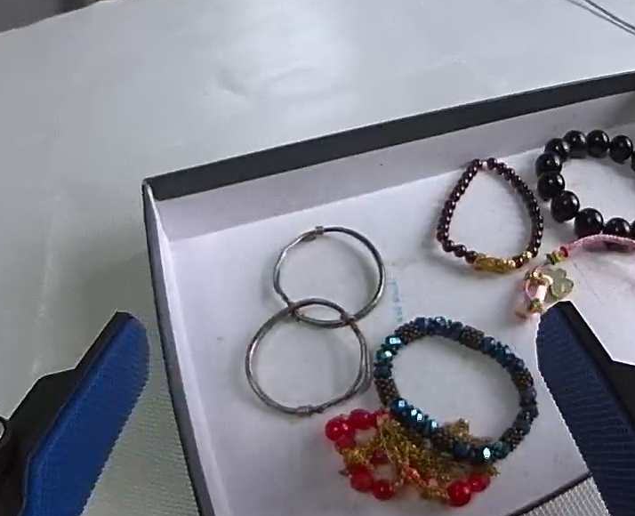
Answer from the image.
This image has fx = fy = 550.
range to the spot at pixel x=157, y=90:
33.1 cm
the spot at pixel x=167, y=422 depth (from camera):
19.8 cm
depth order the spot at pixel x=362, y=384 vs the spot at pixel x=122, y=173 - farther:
the spot at pixel x=122, y=173
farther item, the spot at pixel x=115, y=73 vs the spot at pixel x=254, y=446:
the spot at pixel x=115, y=73
